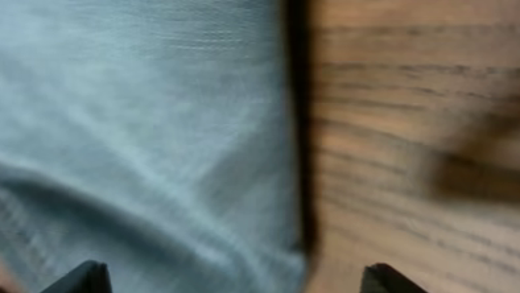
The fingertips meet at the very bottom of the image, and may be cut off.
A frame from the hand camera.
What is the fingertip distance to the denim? roughly 116 millimetres
